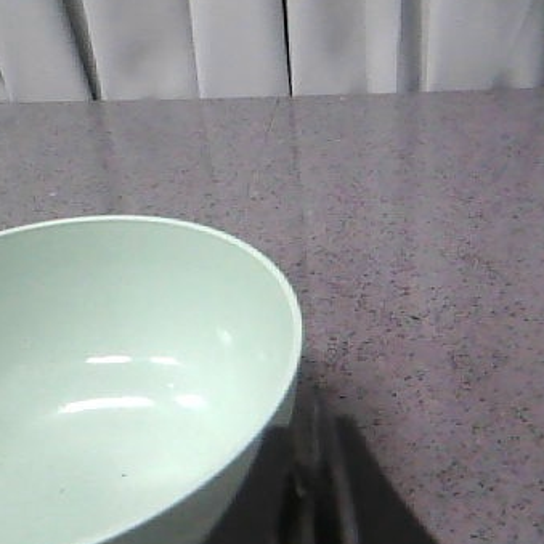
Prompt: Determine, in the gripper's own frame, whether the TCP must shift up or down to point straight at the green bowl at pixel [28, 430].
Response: down

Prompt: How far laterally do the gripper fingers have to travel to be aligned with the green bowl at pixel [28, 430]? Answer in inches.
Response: 5.2 inches to the left

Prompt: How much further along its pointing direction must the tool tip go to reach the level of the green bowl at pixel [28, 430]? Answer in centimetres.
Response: 22.7 centimetres

